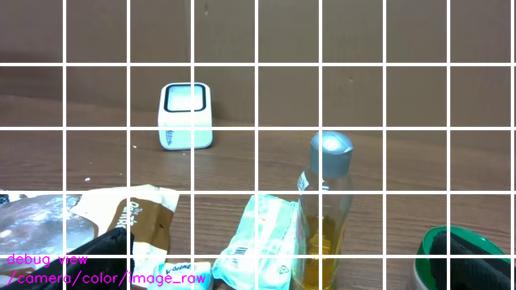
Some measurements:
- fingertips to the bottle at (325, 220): 134 mm
